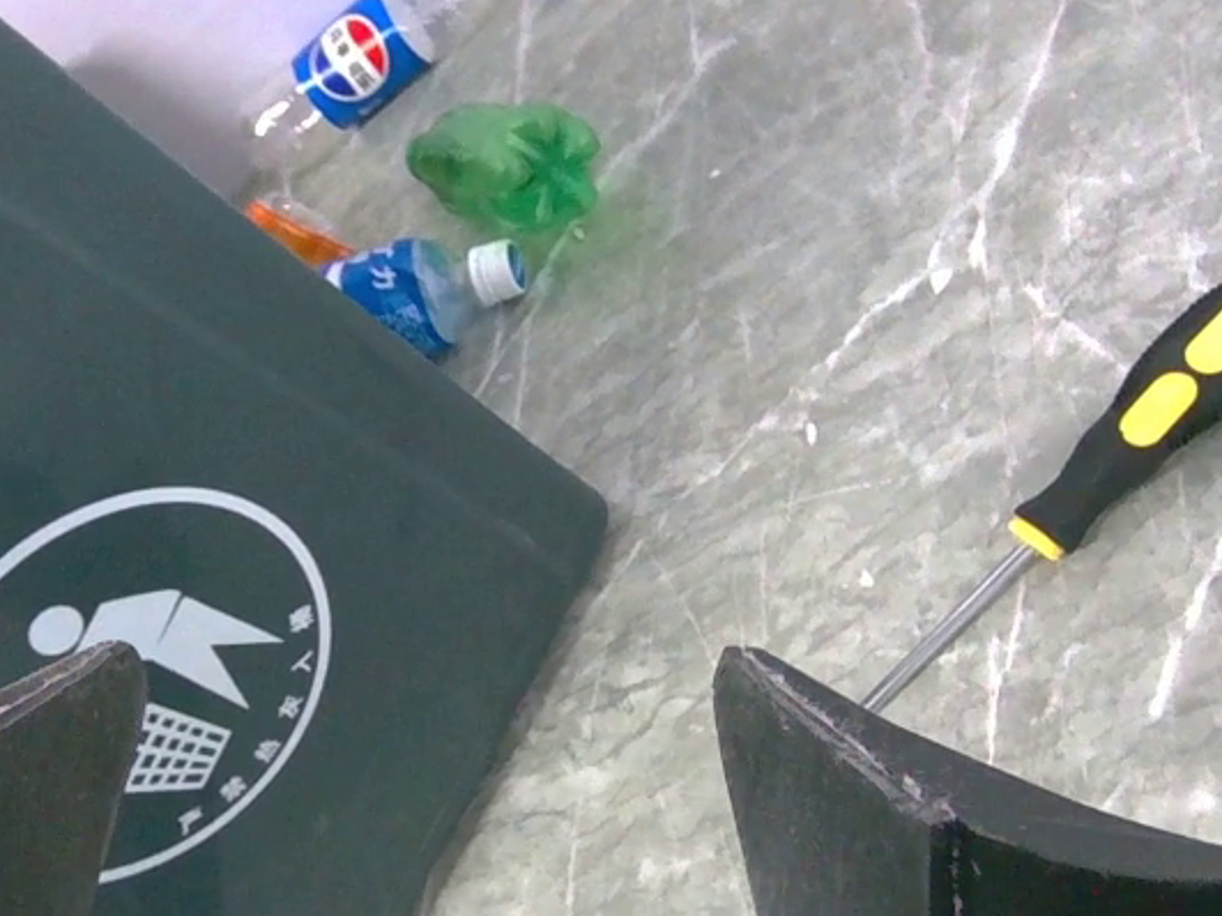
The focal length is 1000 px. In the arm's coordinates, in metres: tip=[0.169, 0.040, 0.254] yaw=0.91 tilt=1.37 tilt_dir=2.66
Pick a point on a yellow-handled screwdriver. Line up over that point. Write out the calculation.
Yellow-handled screwdriver: at (1161, 413)
Where the gripper would land: (950, 844)
Error right in the image: about 0.091 m
Error up in the image: about 0.115 m
Image right, in the arm's axes = (cos(yaw), sin(yaw)) = (cos(0.91), sin(0.91)) = (0.614, 0.790)
Image up, in the arm's axes = (-sin(yaw), cos(yaw)) = (-0.790, 0.614)
Move = error right * image right + error up * image up = 0.091 * (0.614, 0.790) + 0.115 * (-0.790, 0.614) = (-0.035, 0.143) m
Goal = tip + move = (0.169, 0.040) + (-0.035, 0.143) = (0.134, 0.183) m
Length of the move = sqrt((-0.035)^2 + 0.143^2) = 0.147 m
Already lined up (within 0.02 m)? 0.147 >= 0.02, so no
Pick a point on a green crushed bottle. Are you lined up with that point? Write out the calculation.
Green crushed bottle: at (509, 166)
Where the gripper would land: (950, 844)
Error right in the image: about -0.118 m
Error up in the image: about 0.313 m
Image right, in the arm's axes = (cos(yaw), sin(yaw)) = (cos(0.91), sin(0.91)) = (0.614, 0.790)
Image up, in the arm's axes = (-sin(yaw), cos(yaw)) = (-0.790, 0.614)
Move = error right * image right + error up * image up = -0.118 * (0.614, 0.790) + 0.313 * (-0.790, 0.614) = (-0.320, 0.099) m
Goal = tip + move = (0.169, 0.040) + (-0.320, 0.099) = (-0.151, 0.139) m
Length of the move = sqrt((-0.320)^2 + 0.099^2) = 0.335 m
Lined up (within 0.02 m)? 0.335 >= 0.02, so no
